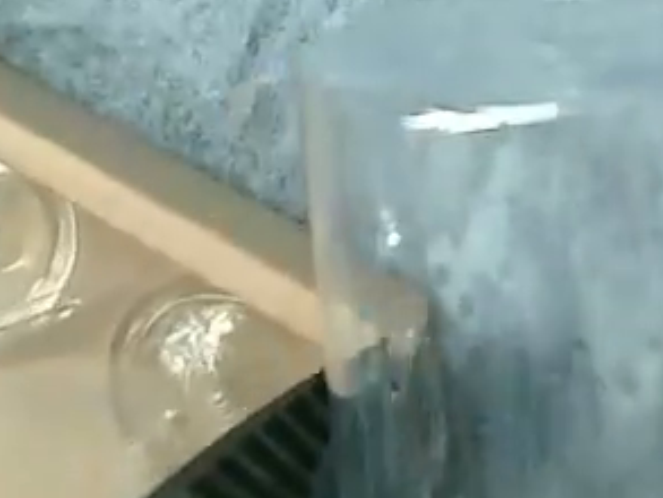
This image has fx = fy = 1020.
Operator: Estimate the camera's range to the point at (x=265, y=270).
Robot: Approximately 12.4 cm
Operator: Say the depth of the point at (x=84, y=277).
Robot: Approximately 17.0 cm
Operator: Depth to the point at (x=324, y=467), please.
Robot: Approximately 11.4 cm
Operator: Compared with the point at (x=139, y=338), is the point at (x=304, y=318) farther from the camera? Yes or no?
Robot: No
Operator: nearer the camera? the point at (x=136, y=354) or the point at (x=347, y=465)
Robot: The point at (x=347, y=465)
